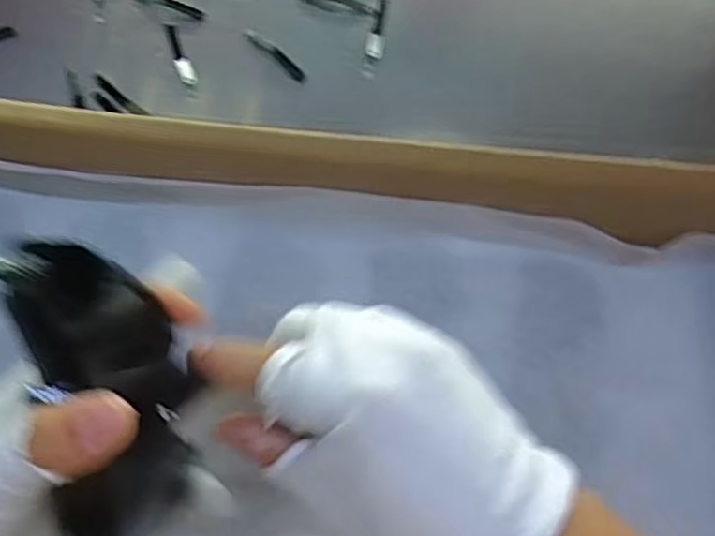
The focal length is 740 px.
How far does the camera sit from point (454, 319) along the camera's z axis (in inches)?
17.30

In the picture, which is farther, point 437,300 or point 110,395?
point 437,300

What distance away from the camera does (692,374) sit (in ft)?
1.51

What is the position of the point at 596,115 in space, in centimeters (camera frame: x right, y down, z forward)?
(15.2, -9.9, 51.4)

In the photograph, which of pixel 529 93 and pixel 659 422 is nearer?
pixel 659 422

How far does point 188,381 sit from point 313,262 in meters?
0.17

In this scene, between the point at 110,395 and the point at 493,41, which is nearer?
the point at 110,395

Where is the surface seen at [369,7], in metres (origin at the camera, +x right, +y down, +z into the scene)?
(0.006, -0.173, 0.498)

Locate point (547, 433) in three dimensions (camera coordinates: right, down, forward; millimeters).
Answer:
(101, 90, 429)

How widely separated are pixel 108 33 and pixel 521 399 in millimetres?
343

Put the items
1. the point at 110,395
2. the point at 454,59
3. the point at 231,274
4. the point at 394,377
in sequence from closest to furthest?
1. the point at 110,395
2. the point at 394,377
3. the point at 231,274
4. the point at 454,59

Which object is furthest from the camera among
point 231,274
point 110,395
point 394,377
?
point 231,274

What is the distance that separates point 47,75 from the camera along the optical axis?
448mm

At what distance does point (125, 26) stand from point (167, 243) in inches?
6.14

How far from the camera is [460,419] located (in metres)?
0.26

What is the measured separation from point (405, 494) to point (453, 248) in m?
0.23

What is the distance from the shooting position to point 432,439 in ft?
0.82

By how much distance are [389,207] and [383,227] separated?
1.6 centimetres

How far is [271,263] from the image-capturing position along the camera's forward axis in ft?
1.46

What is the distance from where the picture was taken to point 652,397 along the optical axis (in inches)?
17.81

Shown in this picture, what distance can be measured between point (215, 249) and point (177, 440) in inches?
6.65

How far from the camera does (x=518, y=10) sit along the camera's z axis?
0.52 metres

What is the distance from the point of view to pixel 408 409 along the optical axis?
24.8cm
